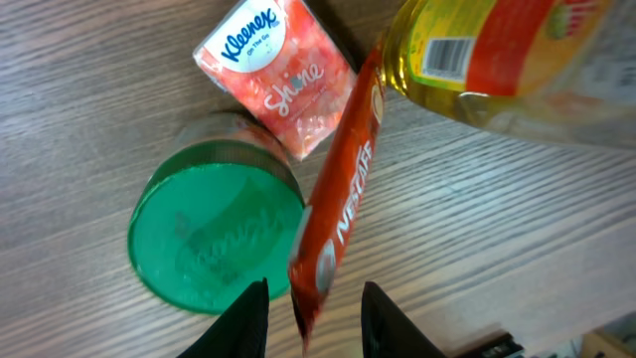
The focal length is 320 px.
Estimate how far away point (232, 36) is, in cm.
14.3
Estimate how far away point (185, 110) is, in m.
0.174
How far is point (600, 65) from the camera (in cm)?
7.7
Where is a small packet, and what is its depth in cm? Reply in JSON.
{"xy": [268, 55], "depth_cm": 14.9}
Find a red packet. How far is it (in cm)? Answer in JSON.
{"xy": [325, 229], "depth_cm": 9.0}
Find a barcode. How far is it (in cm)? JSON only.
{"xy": [449, 51], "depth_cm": 13.2}
